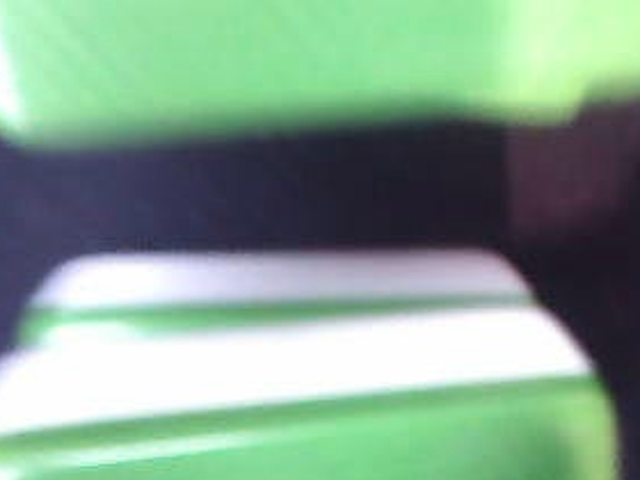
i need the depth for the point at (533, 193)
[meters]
0.109 meters.
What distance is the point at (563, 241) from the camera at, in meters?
Its depth is about 0.110 meters.
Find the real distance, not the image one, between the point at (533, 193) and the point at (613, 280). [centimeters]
Around 1.4 centimeters, point to point.
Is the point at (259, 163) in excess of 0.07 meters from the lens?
yes
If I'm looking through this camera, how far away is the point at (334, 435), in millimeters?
Close to 65 millimeters.
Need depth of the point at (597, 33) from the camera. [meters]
The depth is 0.060 meters.
